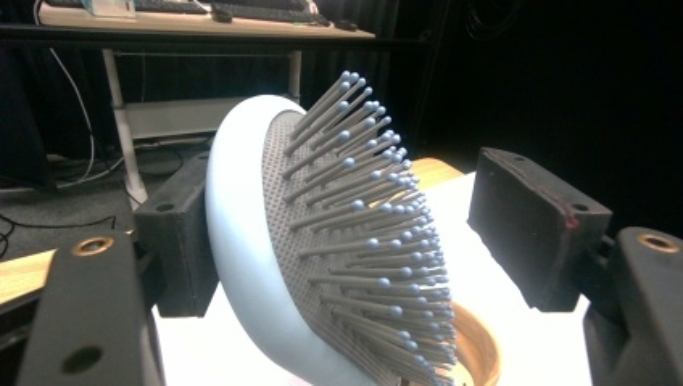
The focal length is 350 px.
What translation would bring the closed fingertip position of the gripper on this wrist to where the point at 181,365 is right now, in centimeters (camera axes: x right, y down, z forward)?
(-11.4, 12.2, 12.9)

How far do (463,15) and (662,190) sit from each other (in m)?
0.872

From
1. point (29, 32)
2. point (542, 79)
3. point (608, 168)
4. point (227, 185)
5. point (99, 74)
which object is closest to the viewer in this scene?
point (227, 185)

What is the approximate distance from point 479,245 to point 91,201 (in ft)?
5.212

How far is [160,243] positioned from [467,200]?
1.466ft

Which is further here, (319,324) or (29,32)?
(29,32)

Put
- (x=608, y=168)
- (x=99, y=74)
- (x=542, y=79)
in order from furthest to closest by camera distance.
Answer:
(x=99, y=74) > (x=542, y=79) > (x=608, y=168)

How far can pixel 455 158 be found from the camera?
1.497 m

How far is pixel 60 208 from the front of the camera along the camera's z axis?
1.384 m

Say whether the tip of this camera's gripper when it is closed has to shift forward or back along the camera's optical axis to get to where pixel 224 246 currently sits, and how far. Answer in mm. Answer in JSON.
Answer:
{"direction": "back", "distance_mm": 27}

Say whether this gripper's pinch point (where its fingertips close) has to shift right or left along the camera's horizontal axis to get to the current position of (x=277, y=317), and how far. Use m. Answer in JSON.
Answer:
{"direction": "left", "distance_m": 0.020}

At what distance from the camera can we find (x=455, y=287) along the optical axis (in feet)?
1.086

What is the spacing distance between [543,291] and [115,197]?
1.731m

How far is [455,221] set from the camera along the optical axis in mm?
425

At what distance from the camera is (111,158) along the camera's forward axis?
160.5 centimetres

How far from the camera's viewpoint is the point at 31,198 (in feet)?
4.606

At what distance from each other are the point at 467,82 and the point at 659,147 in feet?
2.165

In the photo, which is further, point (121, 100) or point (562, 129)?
point (121, 100)

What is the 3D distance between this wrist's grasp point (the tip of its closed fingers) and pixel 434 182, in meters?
0.446

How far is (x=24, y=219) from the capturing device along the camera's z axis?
130.6cm

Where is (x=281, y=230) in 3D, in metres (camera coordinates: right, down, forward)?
(-0.015, 0.009, 0.085)

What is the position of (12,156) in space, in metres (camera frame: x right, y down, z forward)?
(-1.123, -0.126, 1.182)

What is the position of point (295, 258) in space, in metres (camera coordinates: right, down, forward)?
(-0.011, 0.016, 0.086)

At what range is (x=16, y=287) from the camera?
0.947ft

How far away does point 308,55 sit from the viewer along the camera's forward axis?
2.005 metres

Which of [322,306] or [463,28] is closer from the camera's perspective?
[322,306]

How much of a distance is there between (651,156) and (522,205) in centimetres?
114.7
